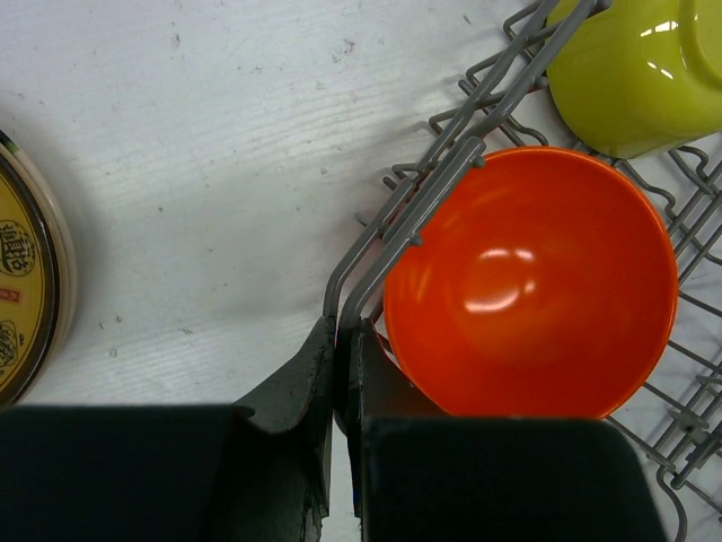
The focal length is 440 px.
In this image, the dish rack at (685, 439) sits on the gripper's right.
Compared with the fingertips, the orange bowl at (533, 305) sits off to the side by 8 cm to the right.
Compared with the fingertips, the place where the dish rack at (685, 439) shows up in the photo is lower.
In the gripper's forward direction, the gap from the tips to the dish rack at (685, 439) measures 3 cm.
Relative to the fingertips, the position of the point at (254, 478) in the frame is lower.
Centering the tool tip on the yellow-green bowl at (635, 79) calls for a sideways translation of 12 cm to the right.
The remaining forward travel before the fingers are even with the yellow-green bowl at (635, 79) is 10 cm.
